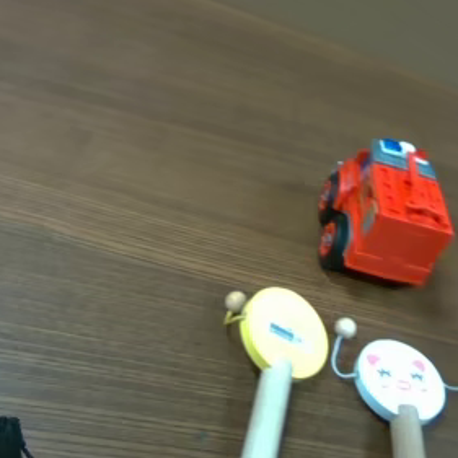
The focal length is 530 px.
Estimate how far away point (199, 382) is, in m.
0.26
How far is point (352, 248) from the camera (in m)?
0.30
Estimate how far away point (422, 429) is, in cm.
27.8
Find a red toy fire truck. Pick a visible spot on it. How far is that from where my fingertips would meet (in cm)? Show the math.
Where the fingertips would meet: at (274, 444), depth: about 9.5 cm
Red toy fire truck: at (385, 222), depth: about 28.4 cm
Ahead = object depth - fingertip depth = 28.4 - 9.5 = 18.9 cm
Right of the fingertips: about 5.7 cm
Down from the fingertips: about -5.3 cm
Total distance = sqrt(ahead^2 + right^2 + down^2) = sqrt(18.9^2 + 5.7^2 + (-5.3)^2) = 20.4 cm
